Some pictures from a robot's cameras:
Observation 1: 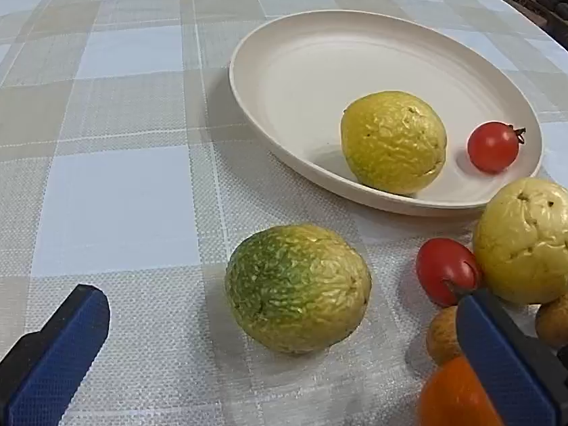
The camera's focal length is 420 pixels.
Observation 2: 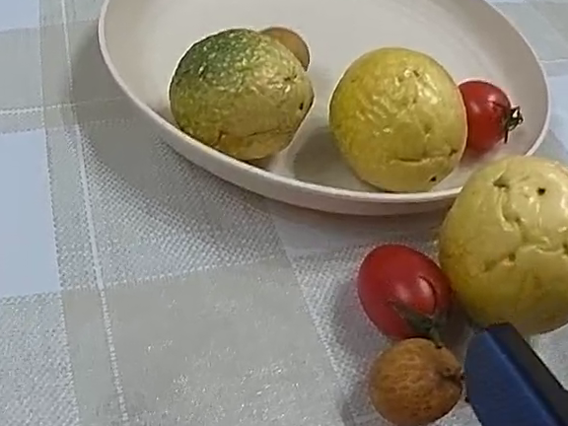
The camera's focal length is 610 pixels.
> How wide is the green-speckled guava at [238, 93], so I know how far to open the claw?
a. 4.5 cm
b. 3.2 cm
a. 4.5 cm
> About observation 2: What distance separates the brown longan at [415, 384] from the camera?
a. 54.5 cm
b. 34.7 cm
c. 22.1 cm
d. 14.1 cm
d. 14.1 cm
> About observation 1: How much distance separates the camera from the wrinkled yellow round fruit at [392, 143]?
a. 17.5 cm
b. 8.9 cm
a. 17.5 cm
